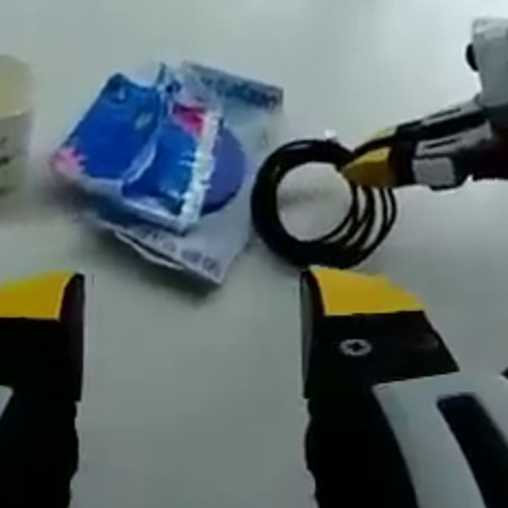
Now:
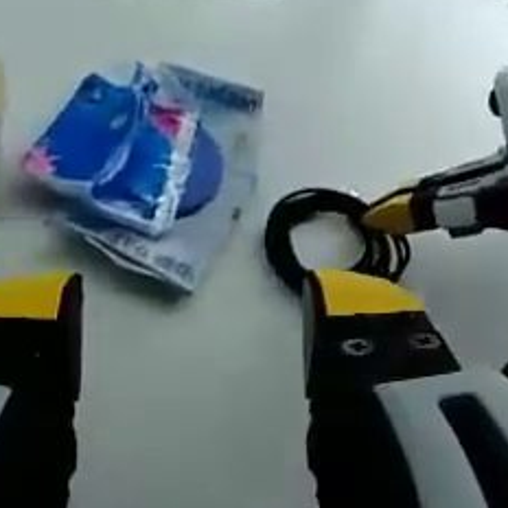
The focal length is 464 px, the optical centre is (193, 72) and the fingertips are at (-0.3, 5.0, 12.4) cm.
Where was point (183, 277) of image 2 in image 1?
[210, 271]
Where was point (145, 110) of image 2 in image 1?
[169, 109]
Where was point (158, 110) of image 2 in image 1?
[182, 109]
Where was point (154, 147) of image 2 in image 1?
[178, 145]
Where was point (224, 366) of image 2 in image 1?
[248, 357]
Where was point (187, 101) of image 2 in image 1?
[209, 100]
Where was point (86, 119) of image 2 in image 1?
[112, 119]
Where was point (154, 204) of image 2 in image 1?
[180, 201]
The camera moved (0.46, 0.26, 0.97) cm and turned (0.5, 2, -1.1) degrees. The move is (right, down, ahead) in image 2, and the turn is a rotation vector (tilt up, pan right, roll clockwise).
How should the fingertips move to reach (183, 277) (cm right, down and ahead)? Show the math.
Match in image 1: (210, 271)
Lens distortion: too large to triangulate
Depth by eye ~ 26.1 cm
Right of the camera ~ -0.6 cm
Down from the camera ~ 12.4 cm
Offset = (right, down, depth) - fingertips = (-0.6, 12.4, 26.1) - (-0.3, 5.0, 12.4) = (-0.3, 7.4, 13.7) cm
Between the fingers? no
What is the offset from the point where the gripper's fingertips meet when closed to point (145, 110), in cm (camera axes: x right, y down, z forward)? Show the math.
Match in image 1: (169, 109)
Lens distortion: small
Without the rotation = (169, 109) rotated by (-0.5, -2, 1.1) degrees = (152, 113)
Disparity in x = 152 - 145 = 7 px, too small to triangulate
Depth by eye ~ 34.0 cm
Right of the camera = (x - centre x) * depth / focal length = (145 - 193) * 34.0 / 464 = -3.5 cm
Down from the camera = (y - centre y) * depth / focal length = (110 - 72) * 34.0 / 464 = 2.8 cm
Offset = (right, down, depth) - fingertips = (-3.5, 2.8, 34.0) - (-0.3, 5.0, 12.4) = (-3.2, -2.2, 21.6) cm
Between the fingers? no
